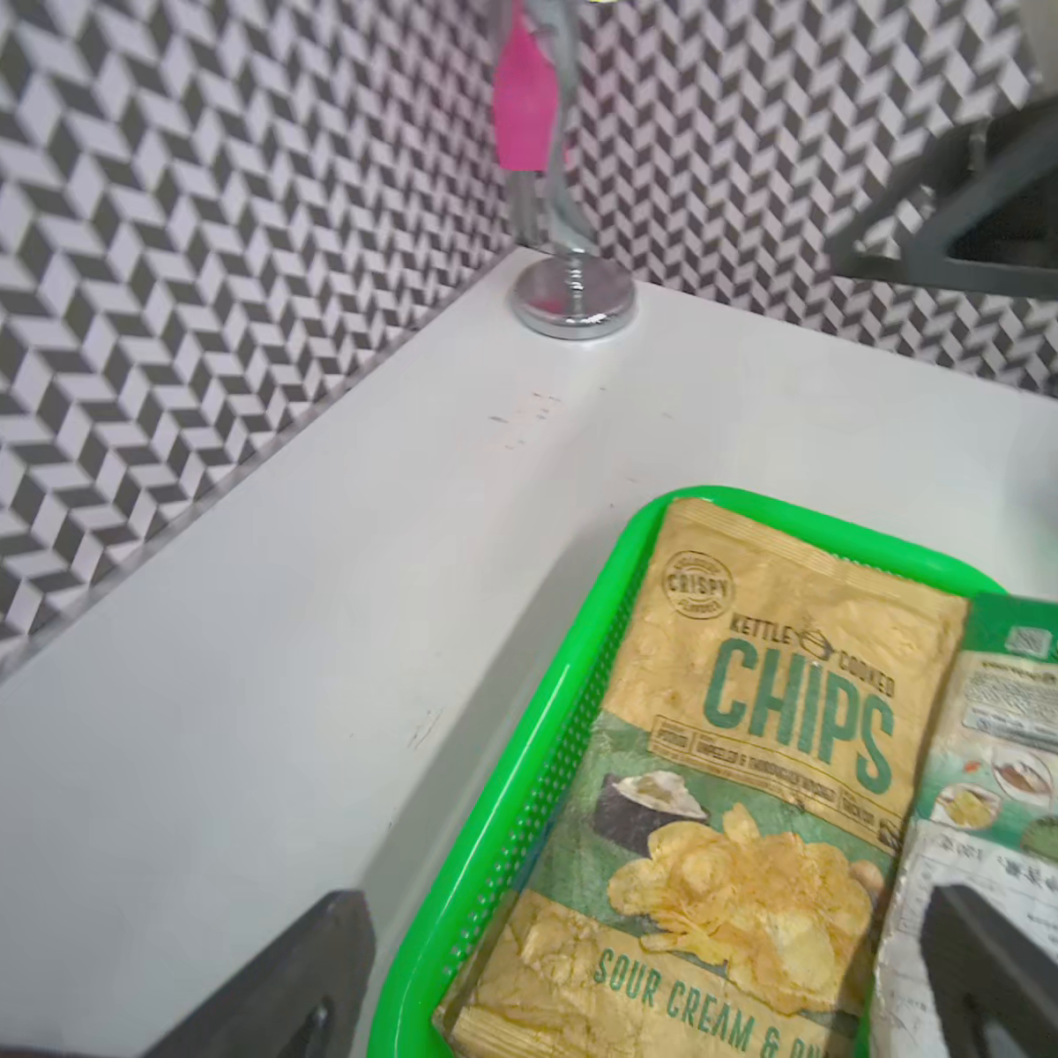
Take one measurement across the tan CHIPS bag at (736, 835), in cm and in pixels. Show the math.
Actual span ≈ 15.3 cm
Edges: (577, 775), (882, 891)
Apparent span = √((882 − 577)² + (891 − 775)²) = 326 px
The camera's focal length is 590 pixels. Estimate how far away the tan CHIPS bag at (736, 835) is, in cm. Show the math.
Distance from the camera = focal length × actual span ÷ apparent span = 590 × 15.3 ÷ 326 = 27.7 cm
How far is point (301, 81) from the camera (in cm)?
49.3
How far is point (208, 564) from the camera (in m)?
0.49
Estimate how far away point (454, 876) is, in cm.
27.7
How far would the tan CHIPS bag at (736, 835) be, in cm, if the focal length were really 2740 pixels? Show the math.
Distance from the camera = focal length × actual span ÷ apparent span = 2740 × 15.3 ÷ 326 = 128.6 cm
